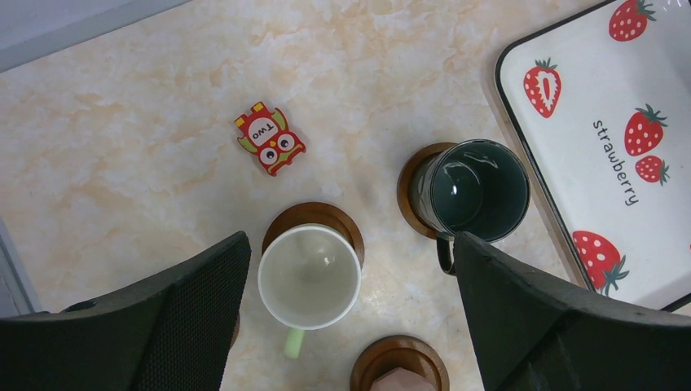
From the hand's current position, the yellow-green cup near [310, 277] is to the left.
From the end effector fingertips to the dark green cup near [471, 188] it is 276 millimetres.
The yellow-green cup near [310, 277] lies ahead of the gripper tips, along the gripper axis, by 95 millimetres.
